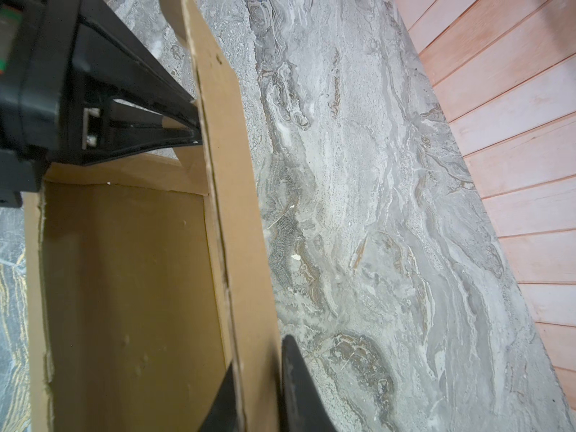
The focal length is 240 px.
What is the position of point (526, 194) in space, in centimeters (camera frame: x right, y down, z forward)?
(37.3, -3.2, 42.0)

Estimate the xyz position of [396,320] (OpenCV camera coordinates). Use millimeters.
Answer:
(147, 135, 353)

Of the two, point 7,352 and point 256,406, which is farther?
point 7,352

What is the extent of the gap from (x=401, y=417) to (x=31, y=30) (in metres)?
0.457

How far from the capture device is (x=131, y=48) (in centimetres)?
10.5

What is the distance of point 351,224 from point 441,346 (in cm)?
21.0

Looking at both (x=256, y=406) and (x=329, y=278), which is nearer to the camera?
(x=256, y=406)

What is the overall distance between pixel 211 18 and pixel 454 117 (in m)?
0.443

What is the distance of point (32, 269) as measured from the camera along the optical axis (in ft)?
0.360

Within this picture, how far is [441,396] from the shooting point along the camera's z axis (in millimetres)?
358

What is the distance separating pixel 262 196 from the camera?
1.023 feet

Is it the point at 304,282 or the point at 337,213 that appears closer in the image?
the point at 304,282

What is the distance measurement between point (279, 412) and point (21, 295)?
0.907 feet

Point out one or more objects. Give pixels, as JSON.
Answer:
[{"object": "paper box", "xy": [131, 281]}]

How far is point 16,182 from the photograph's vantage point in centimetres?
8.5

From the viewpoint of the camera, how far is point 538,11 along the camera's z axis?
14.06 inches

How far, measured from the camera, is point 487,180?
0.457 meters

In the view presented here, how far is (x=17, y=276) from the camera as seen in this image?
0.674 feet
